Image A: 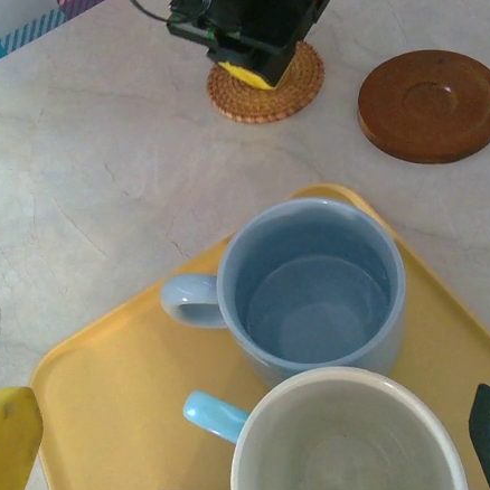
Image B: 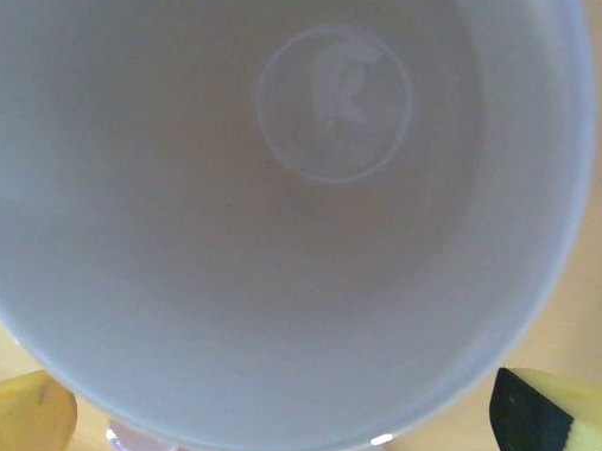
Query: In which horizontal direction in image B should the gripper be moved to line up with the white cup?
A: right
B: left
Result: B: left
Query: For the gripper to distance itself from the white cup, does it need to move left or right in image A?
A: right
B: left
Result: B: left
